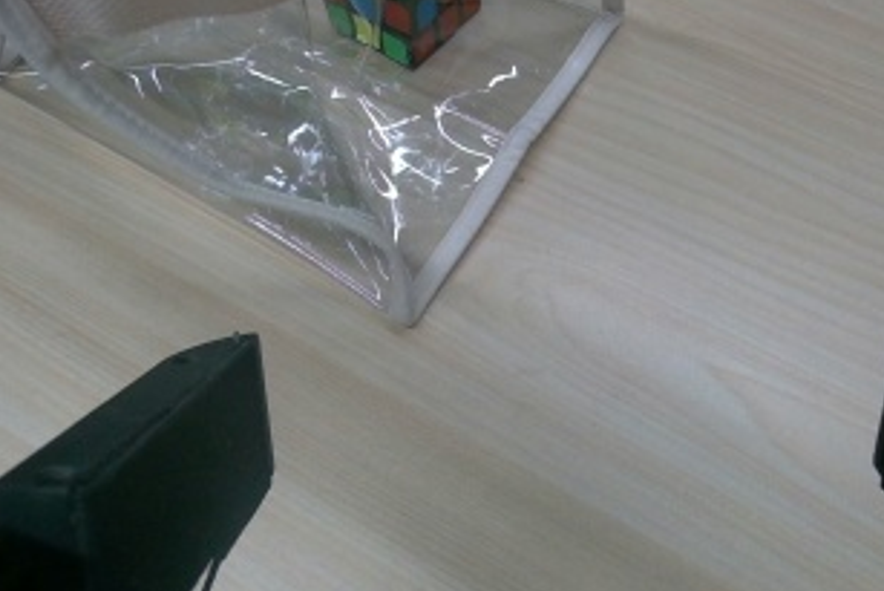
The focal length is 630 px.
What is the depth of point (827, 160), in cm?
28.8
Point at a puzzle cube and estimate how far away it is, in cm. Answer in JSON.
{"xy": [398, 7], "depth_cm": 28.2}
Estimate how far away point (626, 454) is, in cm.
23.0
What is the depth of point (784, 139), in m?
0.292
